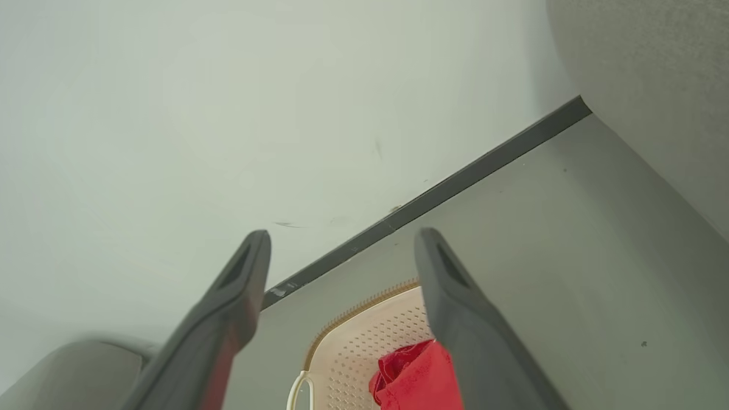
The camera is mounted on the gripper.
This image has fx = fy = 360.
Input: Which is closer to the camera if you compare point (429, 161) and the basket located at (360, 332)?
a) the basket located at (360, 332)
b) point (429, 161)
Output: a
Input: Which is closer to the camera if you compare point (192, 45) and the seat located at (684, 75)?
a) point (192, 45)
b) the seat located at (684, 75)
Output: b
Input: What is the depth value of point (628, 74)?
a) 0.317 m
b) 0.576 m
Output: a
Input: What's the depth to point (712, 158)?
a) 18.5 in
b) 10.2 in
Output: b
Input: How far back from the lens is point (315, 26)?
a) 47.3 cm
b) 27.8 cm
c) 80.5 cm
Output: a
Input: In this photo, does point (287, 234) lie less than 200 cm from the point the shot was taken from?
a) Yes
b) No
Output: a
